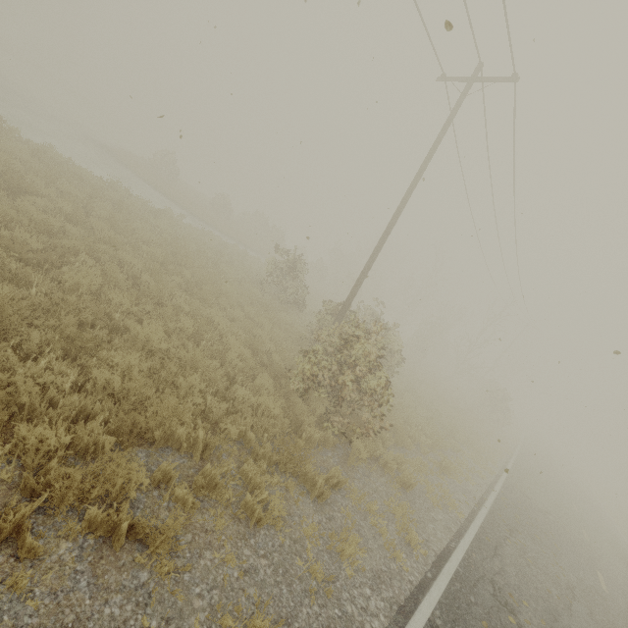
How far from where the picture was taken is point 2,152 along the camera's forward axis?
907cm

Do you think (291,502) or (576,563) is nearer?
(291,502)

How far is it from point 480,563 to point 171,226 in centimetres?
1627

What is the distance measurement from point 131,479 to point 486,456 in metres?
17.3

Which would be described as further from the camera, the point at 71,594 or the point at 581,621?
the point at 581,621

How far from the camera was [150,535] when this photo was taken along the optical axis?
328 centimetres

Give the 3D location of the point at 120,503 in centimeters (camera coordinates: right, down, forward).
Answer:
(-218, 214, 354)

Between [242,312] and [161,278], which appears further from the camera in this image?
[242,312]

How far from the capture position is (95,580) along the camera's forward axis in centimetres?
286

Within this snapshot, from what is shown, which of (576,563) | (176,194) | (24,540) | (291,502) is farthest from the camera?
(176,194)

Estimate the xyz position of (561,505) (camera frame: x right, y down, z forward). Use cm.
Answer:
(1301, 1007, 1648)

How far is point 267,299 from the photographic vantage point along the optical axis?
1388 centimetres

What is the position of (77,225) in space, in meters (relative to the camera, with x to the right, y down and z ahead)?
(-6.67, -2.50, 8.84)

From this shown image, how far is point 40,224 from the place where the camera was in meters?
7.10

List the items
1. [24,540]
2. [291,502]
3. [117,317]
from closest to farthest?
[24,540], [291,502], [117,317]

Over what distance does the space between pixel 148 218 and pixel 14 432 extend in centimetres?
1297

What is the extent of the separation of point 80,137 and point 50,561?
96.1 feet

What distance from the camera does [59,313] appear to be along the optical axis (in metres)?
5.25

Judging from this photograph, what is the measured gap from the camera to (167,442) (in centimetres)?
468

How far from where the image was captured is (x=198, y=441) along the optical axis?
470cm
